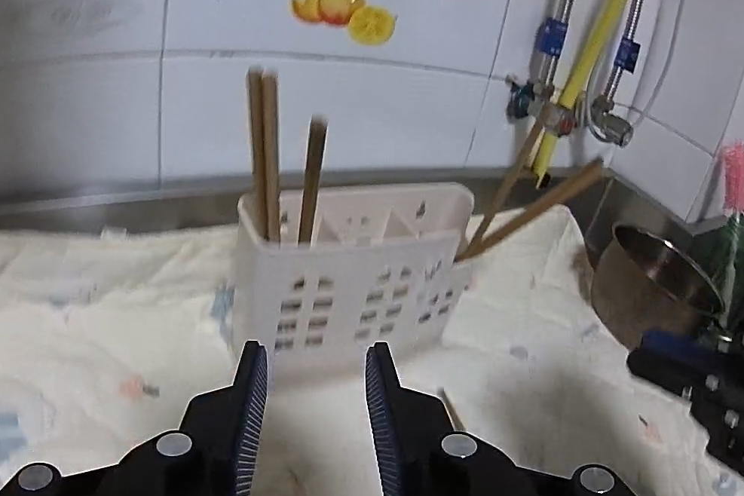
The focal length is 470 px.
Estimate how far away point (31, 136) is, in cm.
31.3
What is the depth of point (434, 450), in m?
0.078
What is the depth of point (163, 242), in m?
0.361
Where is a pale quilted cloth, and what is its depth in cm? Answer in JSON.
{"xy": [71, 310], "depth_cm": 35.2}
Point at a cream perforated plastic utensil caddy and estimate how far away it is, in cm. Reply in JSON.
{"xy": [350, 280], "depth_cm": 30.6}
